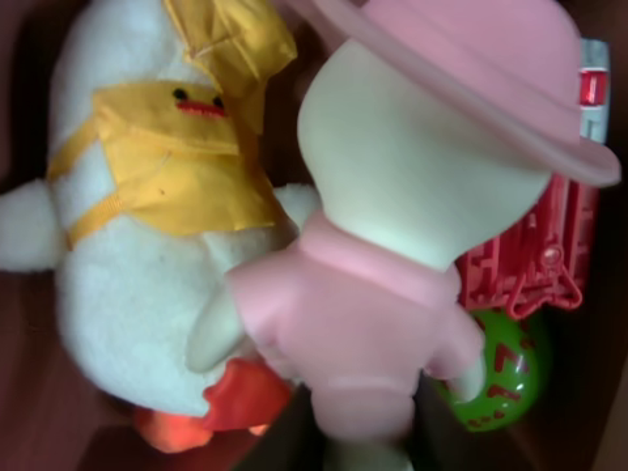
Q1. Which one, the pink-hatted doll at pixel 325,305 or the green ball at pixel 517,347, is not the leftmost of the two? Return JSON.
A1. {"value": "the green ball"}

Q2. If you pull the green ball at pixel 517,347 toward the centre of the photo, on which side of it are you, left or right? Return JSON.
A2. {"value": "left"}

